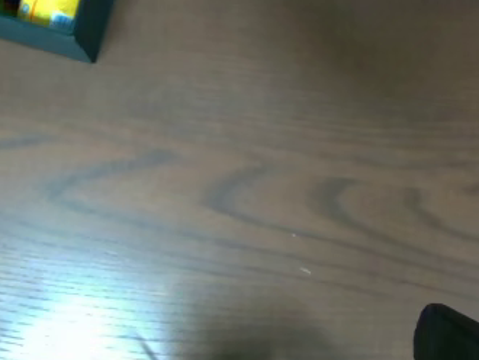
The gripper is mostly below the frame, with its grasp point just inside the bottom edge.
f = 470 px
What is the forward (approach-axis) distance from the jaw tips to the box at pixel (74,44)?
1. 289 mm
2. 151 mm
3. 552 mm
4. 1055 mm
1.
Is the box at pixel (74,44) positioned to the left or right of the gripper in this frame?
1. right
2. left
2.
